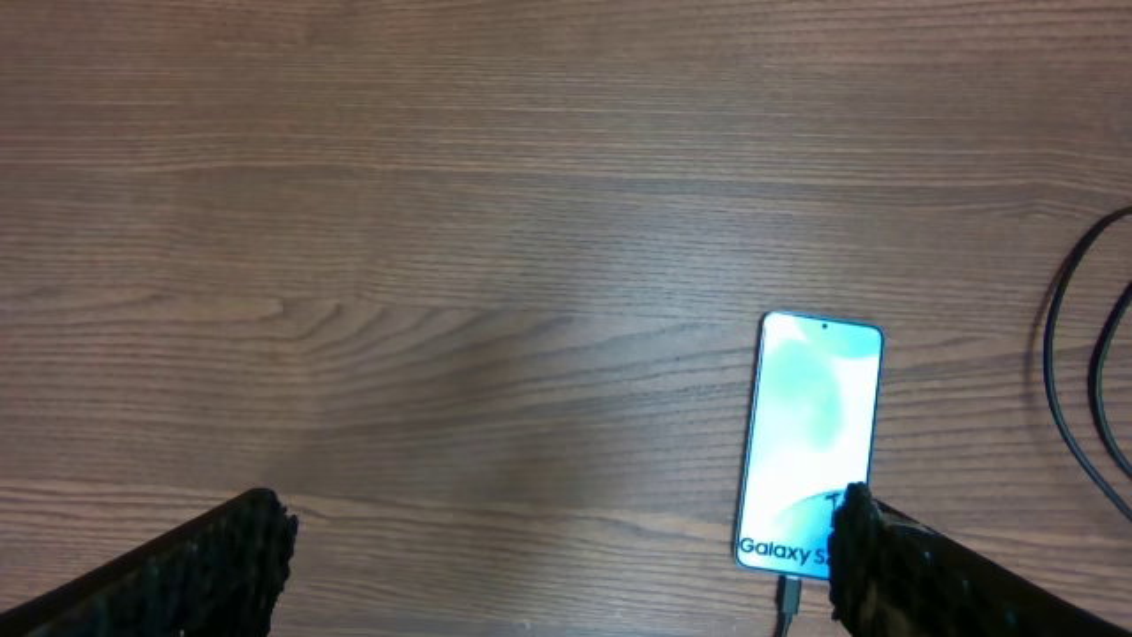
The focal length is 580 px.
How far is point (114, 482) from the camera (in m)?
0.362
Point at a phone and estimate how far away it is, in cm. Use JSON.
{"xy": [819, 353], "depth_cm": 35.5}
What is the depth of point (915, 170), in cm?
37.2
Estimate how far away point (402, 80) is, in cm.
38.1
